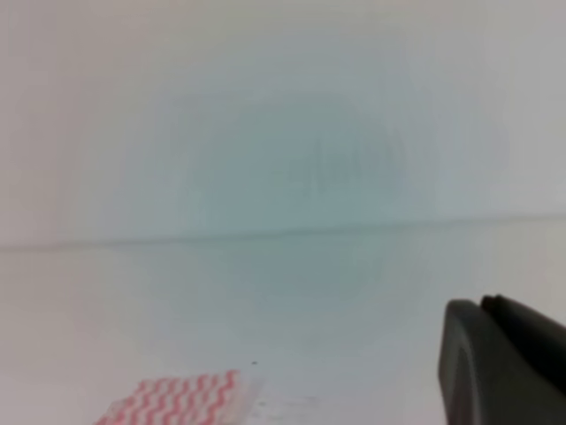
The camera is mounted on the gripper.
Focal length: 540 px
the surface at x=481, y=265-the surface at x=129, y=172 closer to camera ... surface at x=481, y=265
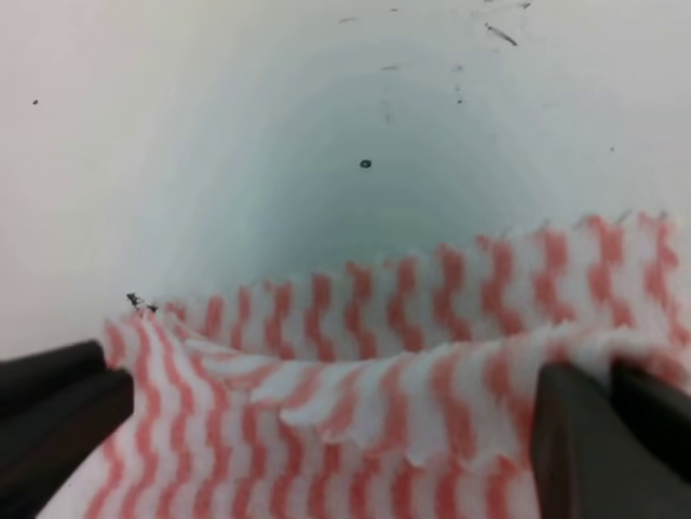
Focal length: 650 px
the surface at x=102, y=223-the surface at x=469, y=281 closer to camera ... surface at x=469, y=281
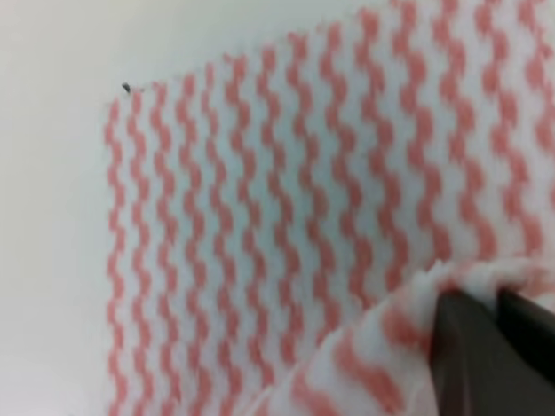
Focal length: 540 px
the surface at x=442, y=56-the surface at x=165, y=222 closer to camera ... surface at x=442, y=56
